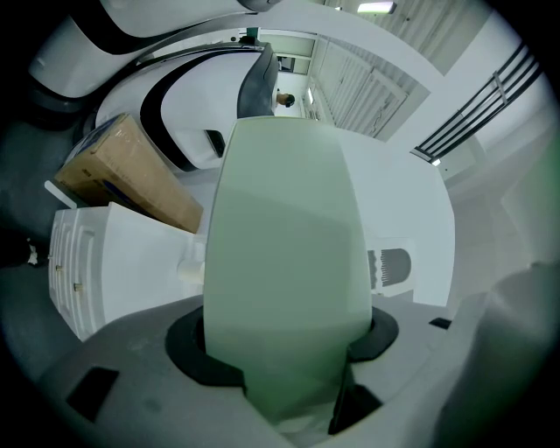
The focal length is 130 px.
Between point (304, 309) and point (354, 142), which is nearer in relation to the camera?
point (304, 309)

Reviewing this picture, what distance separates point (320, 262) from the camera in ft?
0.238

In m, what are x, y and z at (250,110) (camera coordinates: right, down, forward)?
(-0.105, -0.374, 0.354)

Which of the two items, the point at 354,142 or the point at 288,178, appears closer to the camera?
the point at 288,178

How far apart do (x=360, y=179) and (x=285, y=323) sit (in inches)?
44.09

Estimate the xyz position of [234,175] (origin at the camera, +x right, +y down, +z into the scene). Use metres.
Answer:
(-0.033, -0.033, 0.086)

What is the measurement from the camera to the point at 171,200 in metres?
0.417

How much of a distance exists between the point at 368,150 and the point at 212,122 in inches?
51.22

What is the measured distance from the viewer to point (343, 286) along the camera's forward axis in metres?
0.069

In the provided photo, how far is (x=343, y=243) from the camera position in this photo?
0.075m

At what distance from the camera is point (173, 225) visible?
1.582 feet

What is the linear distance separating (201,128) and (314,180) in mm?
519

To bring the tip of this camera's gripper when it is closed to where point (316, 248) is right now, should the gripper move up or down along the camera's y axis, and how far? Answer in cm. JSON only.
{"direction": "up", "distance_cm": 3.9}

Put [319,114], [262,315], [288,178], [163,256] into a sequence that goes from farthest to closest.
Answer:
[319,114]
[163,256]
[288,178]
[262,315]

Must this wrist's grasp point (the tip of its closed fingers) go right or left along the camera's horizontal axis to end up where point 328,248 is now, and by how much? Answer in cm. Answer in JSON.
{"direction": "right", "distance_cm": 1.9}

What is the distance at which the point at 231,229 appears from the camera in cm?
7.5

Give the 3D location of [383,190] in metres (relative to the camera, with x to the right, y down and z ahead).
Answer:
(0.830, -0.272, 0.913)

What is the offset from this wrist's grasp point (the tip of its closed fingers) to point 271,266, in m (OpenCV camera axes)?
(-0.014, -0.029, -0.039)

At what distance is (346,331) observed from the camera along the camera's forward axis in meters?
0.061

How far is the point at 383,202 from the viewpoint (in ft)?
2.882

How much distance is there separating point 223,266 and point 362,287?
0.083 m

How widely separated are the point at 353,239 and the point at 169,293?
513 millimetres

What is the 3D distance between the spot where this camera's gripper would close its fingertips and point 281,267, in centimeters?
4.9

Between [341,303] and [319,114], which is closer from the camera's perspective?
[341,303]

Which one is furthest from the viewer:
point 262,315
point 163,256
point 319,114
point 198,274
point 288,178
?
point 319,114

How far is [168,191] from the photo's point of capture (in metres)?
0.392

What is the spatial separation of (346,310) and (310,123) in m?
0.143
